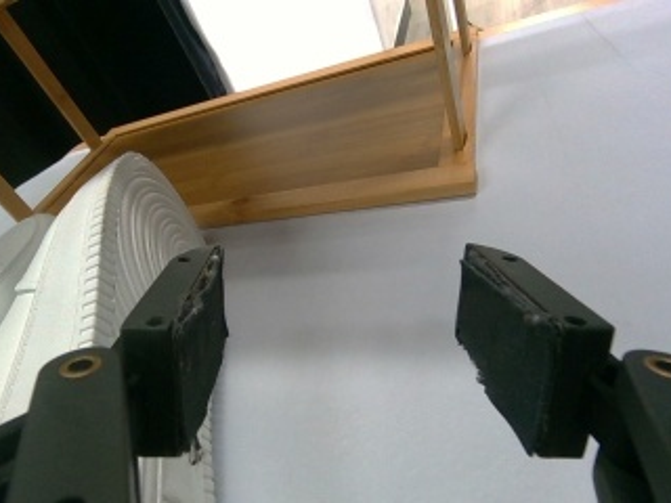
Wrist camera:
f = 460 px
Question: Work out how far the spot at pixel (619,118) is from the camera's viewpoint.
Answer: Approximately 11 inches.

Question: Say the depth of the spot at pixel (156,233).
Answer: Approximately 9 inches.

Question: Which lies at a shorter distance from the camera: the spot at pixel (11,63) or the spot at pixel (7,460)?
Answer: The spot at pixel (7,460).

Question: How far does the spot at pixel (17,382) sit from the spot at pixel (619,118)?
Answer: Approximately 13 inches.

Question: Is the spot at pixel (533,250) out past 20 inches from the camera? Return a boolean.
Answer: False

